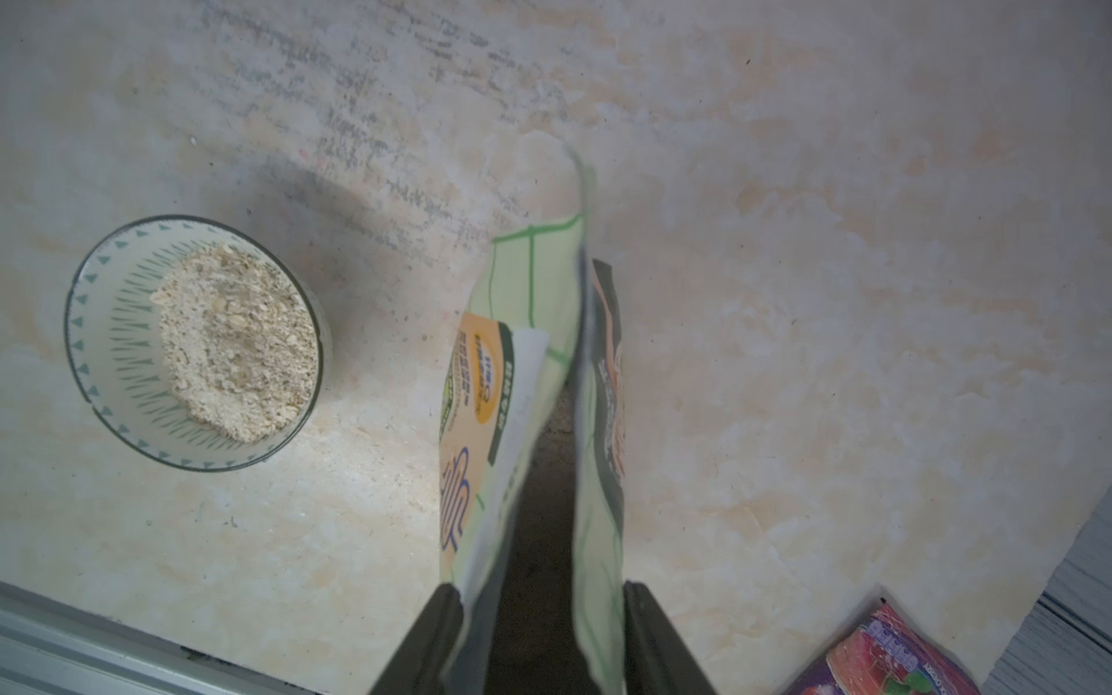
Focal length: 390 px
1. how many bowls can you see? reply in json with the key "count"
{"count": 1}
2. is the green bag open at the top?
yes, it's open
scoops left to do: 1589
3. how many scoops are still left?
1589 scoops
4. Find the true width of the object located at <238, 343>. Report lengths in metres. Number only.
0.080
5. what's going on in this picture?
an open green and orange bag is held between two dark gripper fingers above a pale mottled surface, with a patterned bowl of oat-like flakes to the left and a colourful packet at the bottom right.
